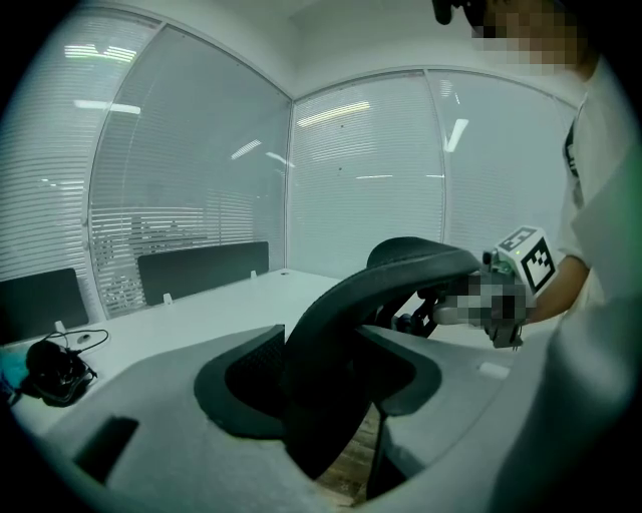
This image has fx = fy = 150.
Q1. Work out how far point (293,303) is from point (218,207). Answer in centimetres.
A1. About 68.9 cm apart.

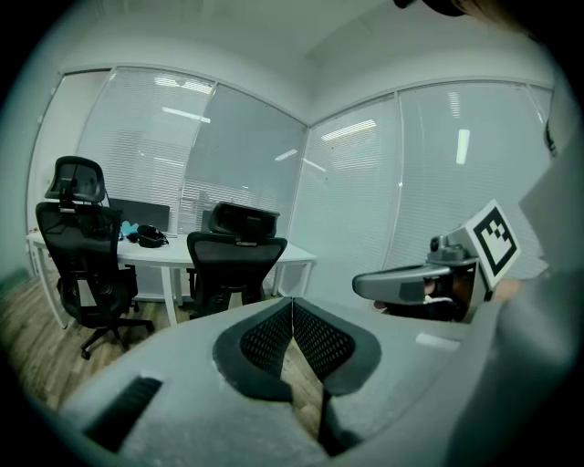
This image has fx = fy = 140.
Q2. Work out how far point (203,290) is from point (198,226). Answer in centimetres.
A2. About 72.3 cm apart.

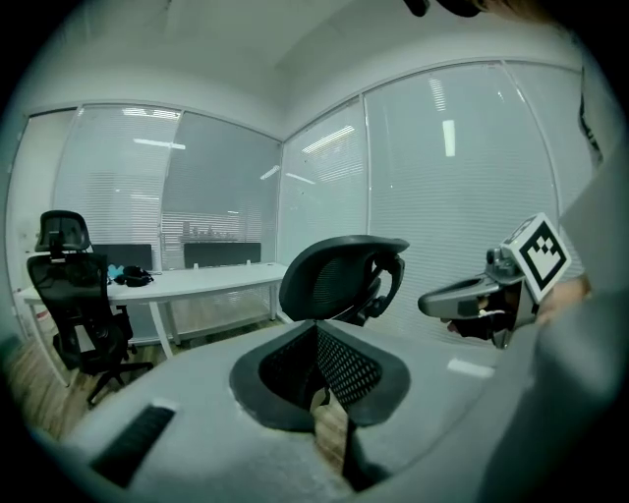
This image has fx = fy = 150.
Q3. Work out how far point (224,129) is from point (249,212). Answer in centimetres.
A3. About 102.2 cm apart.

